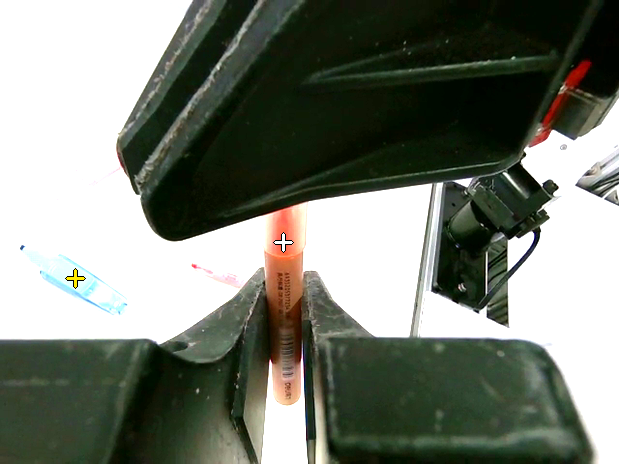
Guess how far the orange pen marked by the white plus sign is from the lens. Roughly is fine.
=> 0.10 m
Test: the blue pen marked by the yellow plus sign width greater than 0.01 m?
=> yes
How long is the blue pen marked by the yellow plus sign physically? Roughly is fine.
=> 0.12 m
